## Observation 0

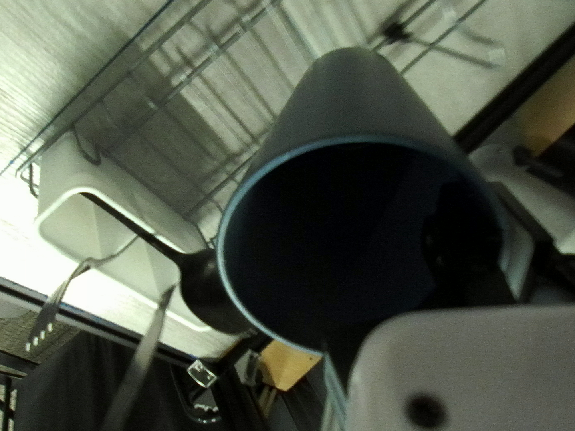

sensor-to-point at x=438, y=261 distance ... 5 inches.
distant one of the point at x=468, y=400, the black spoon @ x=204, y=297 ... The black spoon @ x=204, y=297.
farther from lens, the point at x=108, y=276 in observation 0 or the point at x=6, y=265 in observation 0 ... The point at x=6, y=265 in observation 0.
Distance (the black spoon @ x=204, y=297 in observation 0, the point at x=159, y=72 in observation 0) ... 7 inches.
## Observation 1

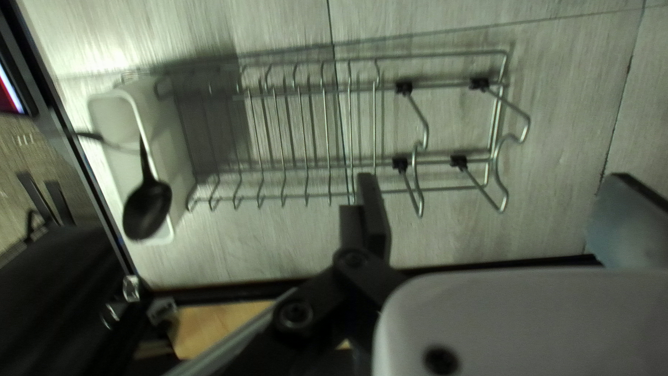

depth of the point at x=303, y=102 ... 16 inches.
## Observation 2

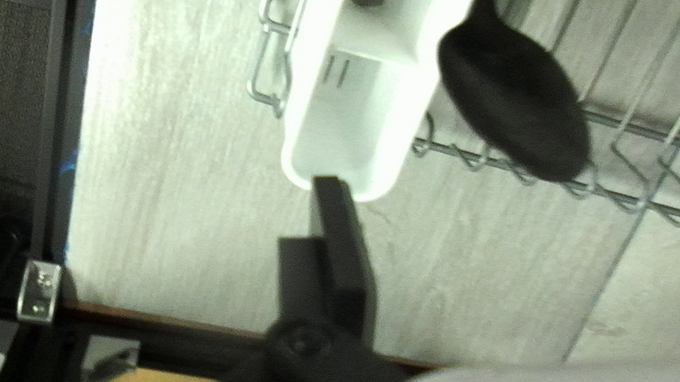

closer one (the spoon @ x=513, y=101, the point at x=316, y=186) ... The point at x=316, y=186.
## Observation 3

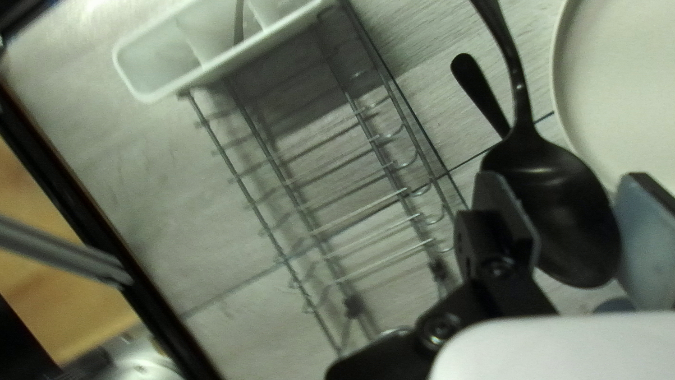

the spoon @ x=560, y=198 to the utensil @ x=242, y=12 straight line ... 11 inches.
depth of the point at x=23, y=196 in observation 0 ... 13 inches.
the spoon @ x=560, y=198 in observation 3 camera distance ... 6 inches.
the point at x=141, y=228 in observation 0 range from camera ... 11 inches.
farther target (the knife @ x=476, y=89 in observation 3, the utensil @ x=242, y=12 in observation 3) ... The knife.
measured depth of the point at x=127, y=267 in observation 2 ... 16 inches.
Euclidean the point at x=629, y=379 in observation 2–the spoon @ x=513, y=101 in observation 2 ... 5 inches.
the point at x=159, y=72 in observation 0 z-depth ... 13 inches.
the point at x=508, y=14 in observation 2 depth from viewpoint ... 14 inches.
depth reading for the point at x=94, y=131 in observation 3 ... 19 inches.
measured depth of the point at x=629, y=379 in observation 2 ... 3 inches.
